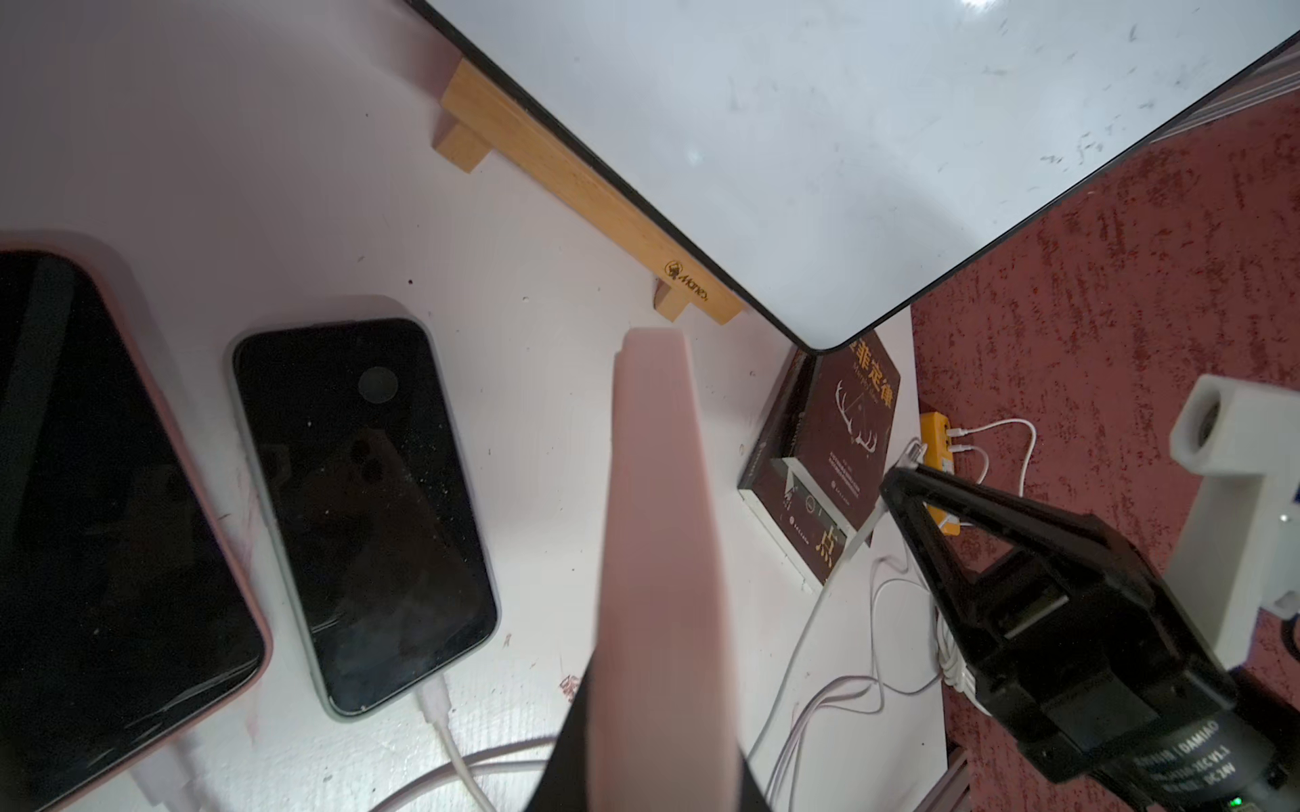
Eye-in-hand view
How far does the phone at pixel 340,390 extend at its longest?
5.9 inches
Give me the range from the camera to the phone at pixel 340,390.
7.6 inches
